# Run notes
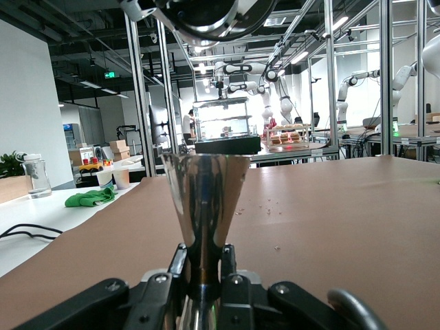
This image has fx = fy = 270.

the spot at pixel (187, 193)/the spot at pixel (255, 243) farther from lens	the spot at pixel (255, 243)
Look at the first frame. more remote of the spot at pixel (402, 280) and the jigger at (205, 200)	the spot at pixel (402, 280)
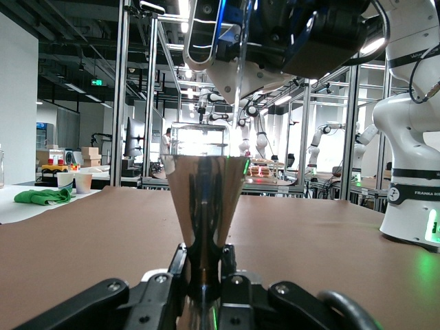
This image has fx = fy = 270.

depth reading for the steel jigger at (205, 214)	5.1 inches
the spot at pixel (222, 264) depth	5.6 inches
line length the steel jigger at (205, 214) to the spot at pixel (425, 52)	29.5 inches
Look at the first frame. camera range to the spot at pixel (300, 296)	4.2 inches
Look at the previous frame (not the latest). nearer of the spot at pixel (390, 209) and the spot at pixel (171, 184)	the spot at pixel (171, 184)
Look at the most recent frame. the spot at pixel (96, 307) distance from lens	4.0 inches
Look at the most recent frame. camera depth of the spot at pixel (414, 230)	25.8 inches
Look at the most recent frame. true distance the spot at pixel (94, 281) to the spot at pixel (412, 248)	27.0 inches
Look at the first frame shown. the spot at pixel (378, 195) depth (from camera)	27.2 inches
